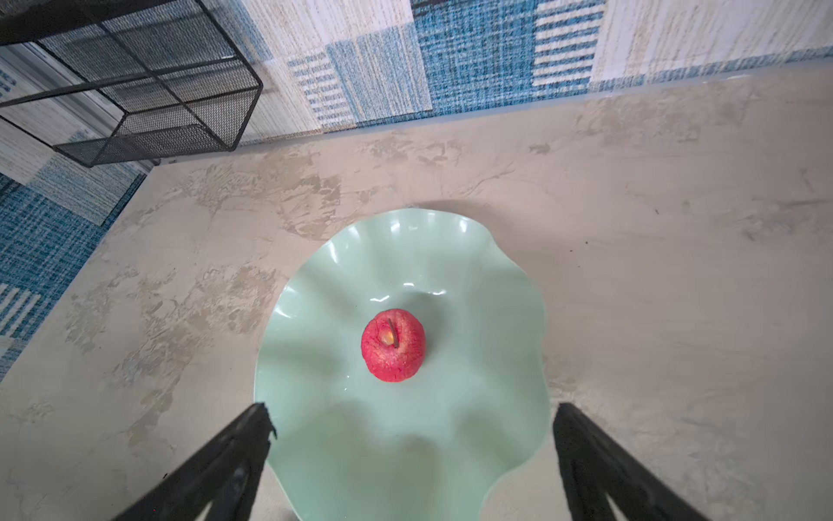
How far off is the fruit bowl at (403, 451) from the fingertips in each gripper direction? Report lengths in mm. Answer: 5 mm left, 141 mm down and 78 mm forward, relative to the hand.
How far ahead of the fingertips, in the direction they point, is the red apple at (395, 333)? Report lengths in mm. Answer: 123 mm more.
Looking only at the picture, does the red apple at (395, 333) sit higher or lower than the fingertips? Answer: In the picture, the red apple at (395, 333) appears higher than the fingertips.
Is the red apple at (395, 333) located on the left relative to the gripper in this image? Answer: Yes.
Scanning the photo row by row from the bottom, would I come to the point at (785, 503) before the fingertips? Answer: Yes.
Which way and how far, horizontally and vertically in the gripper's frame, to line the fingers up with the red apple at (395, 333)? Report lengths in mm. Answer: Aligning the claw with the red apple at (395, 333) in the gripper's own frame takes 11 mm left and 70 mm down.
